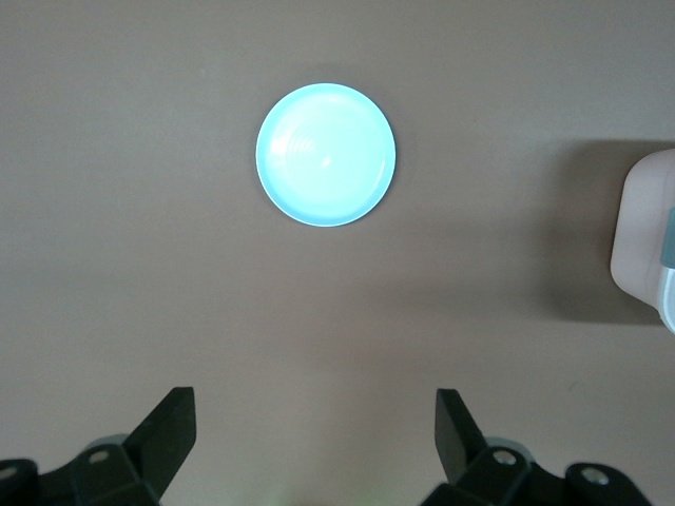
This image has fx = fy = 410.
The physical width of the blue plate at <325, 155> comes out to 189mm.
